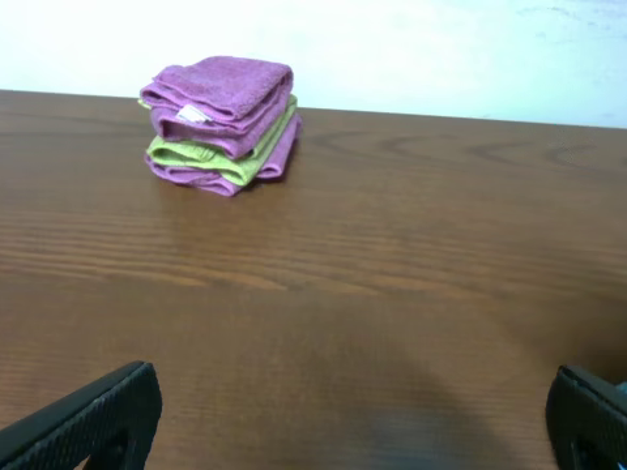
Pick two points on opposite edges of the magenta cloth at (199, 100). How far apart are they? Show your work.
Actual span: about 12.6 cm
Edges: (141, 90), (279, 114)
Apparent span = sqrt((279 - 141)^2 + (114 - 90)^2) = 140 px
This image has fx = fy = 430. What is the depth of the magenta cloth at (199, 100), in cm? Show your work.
Distance from the camera = focal length * actual span / apparent span = 430 * 12.6 / 140 = 38.7 cm
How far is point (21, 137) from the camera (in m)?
0.483
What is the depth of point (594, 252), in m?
0.383
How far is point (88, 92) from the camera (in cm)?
59.8
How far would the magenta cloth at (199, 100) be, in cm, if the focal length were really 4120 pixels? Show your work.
Distance from the camera = focal length * actual span / apparent span = 4120 * 12.6 / 140 = 370.8 cm
